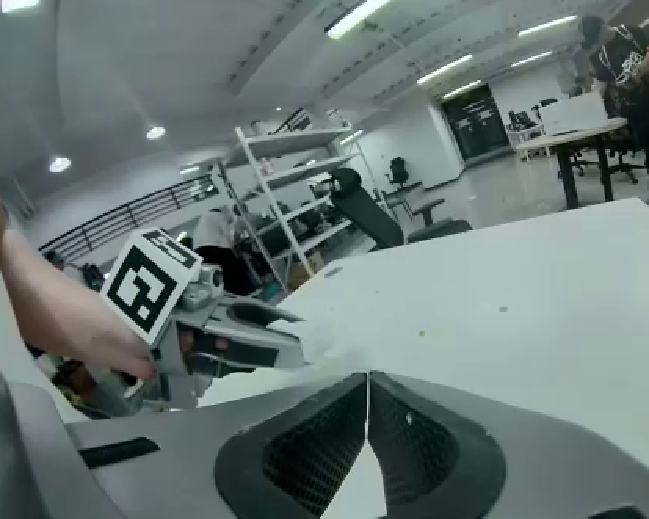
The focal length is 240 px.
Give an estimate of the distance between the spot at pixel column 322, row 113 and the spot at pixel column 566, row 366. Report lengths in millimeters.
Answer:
The spot at pixel column 566, row 366 lies at a distance from the spot at pixel column 322, row 113 of about 4444 mm.
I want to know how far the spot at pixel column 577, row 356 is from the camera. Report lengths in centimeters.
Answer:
Measured from the camera, the spot at pixel column 577, row 356 is 11.3 cm away.
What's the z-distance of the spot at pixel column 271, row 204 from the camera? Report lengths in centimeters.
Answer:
Looking through the camera, the spot at pixel column 271, row 204 is about 226.7 cm away.
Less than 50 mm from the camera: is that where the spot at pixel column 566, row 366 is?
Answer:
no
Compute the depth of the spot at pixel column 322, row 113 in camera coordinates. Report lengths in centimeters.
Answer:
From the lens, the spot at pixel column 322, row 113 is about 372.2 cm away.
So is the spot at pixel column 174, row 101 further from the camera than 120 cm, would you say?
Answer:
yes
